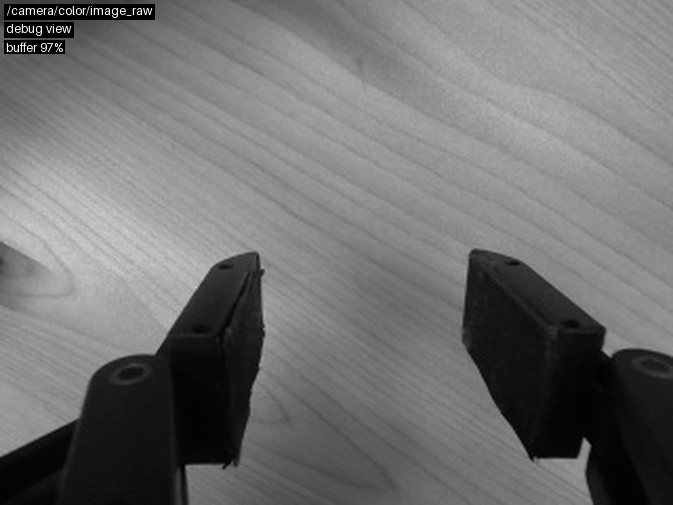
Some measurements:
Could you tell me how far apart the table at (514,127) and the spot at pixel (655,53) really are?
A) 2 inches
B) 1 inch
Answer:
A
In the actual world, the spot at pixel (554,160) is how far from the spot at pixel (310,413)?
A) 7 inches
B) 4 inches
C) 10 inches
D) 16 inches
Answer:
B
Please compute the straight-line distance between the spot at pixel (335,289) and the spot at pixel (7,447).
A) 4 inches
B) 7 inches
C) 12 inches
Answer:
A
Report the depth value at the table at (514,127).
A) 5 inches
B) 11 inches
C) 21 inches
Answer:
A
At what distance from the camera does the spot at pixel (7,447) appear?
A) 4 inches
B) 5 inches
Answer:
B
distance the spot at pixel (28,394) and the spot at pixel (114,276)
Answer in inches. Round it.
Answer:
2 inches.
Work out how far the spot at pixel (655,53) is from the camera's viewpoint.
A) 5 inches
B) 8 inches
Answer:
A
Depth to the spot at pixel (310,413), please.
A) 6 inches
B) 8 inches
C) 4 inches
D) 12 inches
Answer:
A
